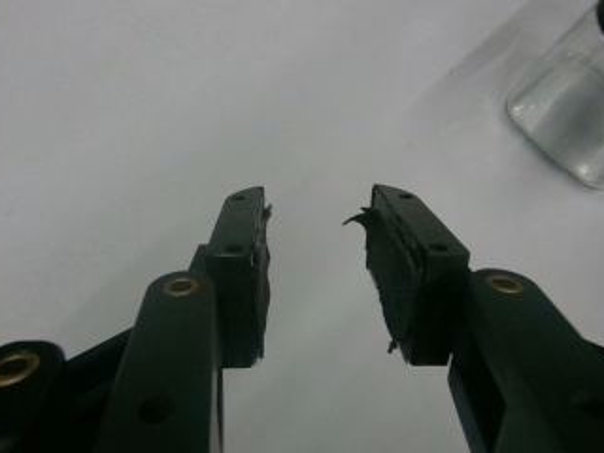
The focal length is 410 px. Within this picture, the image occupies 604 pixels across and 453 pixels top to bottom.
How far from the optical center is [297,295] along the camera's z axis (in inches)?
7.30

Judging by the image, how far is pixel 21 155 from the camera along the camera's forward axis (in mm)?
189

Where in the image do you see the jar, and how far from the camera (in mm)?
[582, 121], 231 mm

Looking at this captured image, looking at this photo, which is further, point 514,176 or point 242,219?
point 514,176

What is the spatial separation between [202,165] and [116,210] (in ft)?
0.149

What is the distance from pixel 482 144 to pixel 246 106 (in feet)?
0.416

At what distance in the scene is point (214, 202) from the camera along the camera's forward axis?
19.4 cm

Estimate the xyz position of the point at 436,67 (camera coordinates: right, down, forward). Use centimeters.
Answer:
(7.6, -9.0, 23.3)

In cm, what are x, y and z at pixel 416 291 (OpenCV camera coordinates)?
(2.2, 1.3, 8.1)

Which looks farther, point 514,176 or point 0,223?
point 514,176

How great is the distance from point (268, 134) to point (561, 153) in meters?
0.157

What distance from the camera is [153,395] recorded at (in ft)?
0.166

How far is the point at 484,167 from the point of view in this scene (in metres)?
0.218

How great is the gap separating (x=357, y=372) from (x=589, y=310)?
119mm

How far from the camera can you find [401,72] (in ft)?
0.751

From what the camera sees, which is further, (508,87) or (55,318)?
(508,87)

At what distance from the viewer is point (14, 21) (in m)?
0.211

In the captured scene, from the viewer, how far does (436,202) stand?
0.683ft
